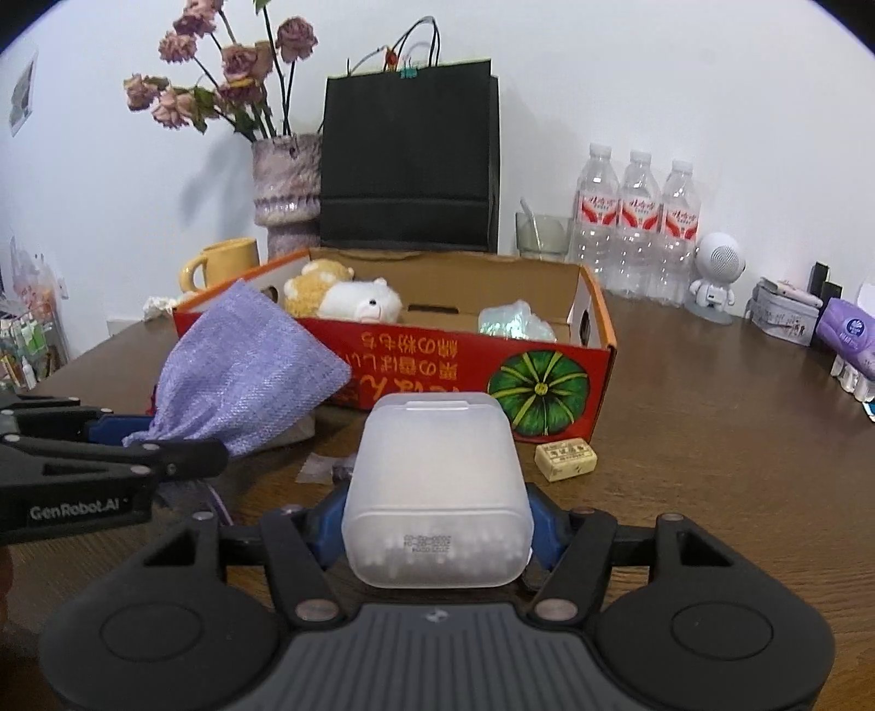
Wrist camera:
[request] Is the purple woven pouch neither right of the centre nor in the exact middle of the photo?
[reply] yes
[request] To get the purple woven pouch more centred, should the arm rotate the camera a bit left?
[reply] yes
